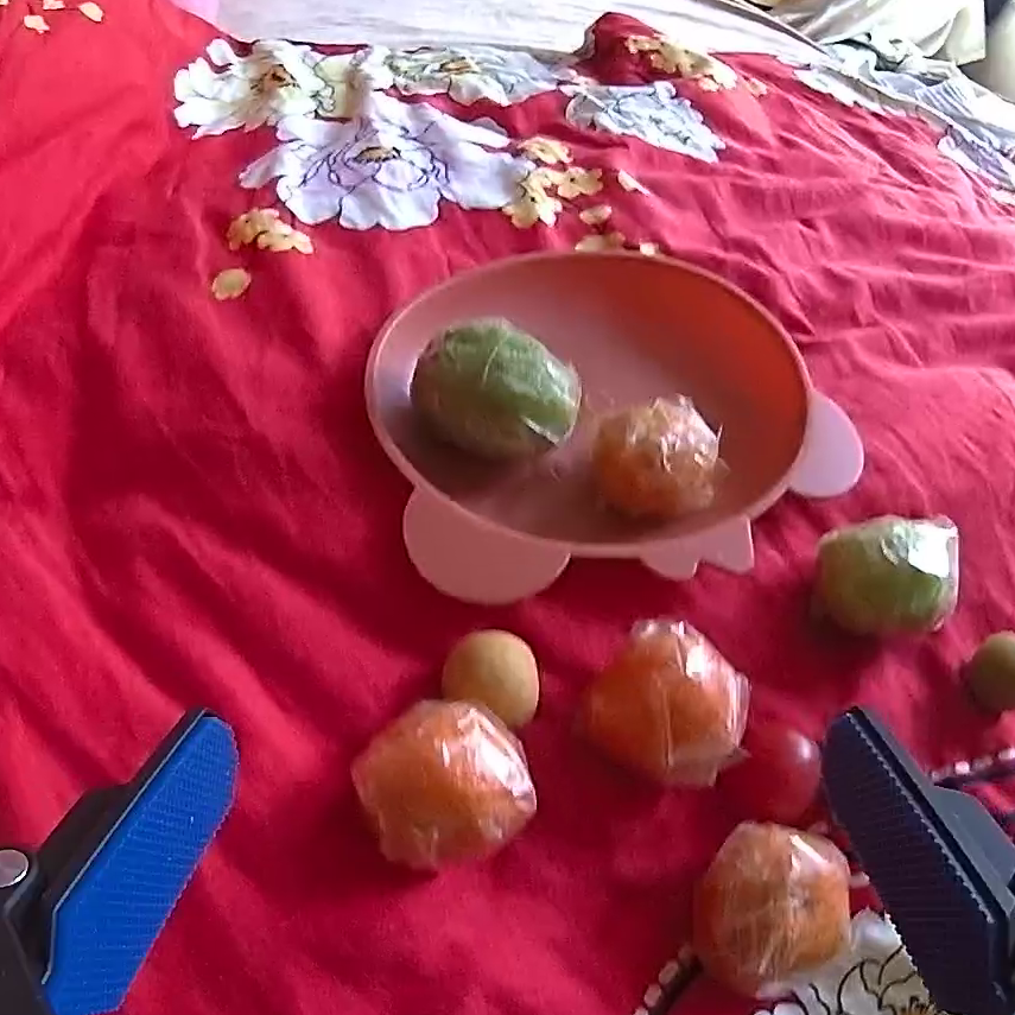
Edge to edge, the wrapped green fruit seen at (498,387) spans 0.05 m.
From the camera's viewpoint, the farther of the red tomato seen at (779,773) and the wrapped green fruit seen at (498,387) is the wrapped green fruit.
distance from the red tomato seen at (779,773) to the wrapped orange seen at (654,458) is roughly 0.10 m
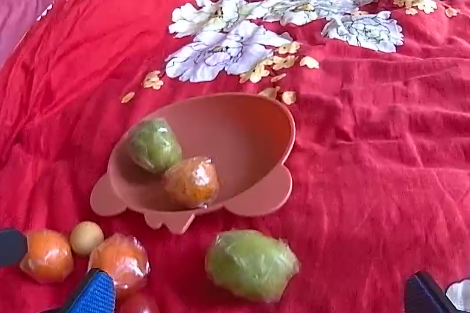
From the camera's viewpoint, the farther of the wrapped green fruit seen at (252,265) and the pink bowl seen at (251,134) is the pink bowl.
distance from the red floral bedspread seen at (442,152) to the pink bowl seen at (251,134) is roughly 0.15 m
